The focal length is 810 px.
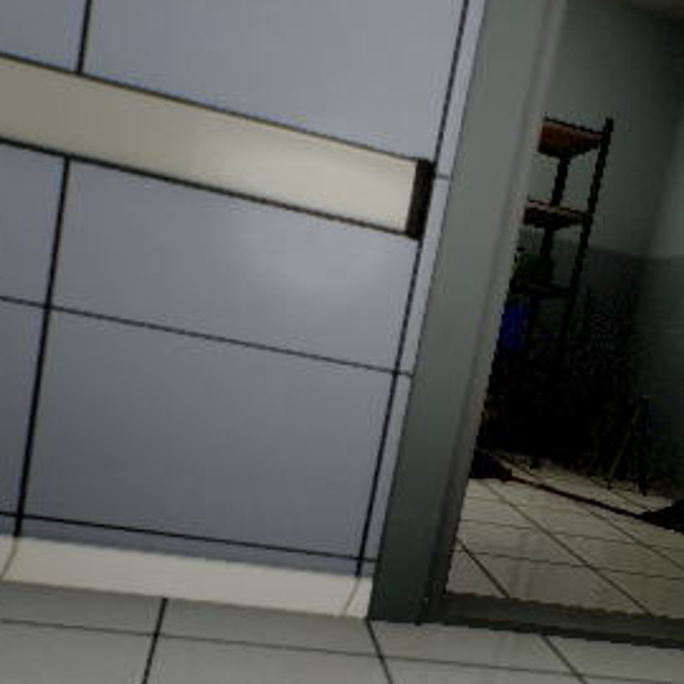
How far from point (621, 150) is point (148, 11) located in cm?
478

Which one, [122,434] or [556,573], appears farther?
[556,573]

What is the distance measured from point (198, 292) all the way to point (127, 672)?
861 mm

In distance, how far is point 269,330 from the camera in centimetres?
200

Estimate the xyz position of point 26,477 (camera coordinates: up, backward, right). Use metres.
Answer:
(-0.33, -1.95, -0.72)

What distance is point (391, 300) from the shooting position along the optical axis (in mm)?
2025

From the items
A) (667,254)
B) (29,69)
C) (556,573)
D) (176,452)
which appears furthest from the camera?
(667,254)

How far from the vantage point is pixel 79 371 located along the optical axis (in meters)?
1.95

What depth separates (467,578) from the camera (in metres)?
2.52

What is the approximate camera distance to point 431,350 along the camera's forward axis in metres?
2.01

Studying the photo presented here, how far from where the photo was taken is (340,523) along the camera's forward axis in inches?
80.3

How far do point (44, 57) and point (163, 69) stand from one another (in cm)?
25

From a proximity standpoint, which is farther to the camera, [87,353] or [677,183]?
[677,183]

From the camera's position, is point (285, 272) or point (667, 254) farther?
point (667, 254)

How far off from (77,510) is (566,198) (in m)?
4.79

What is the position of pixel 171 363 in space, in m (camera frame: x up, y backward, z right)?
(-0.06, -1.97, -0.39)

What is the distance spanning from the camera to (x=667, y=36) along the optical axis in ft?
19.6

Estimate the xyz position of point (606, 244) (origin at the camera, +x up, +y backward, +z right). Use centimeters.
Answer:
(71, -599, 199)

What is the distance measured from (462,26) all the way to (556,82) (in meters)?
4.20

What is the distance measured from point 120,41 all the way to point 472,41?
2.63 feet

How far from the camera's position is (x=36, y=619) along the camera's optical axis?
174cm

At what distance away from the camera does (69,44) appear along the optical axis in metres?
1.92

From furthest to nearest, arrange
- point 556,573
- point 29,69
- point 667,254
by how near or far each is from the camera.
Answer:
point 667,254, point 556,573, point 29,69
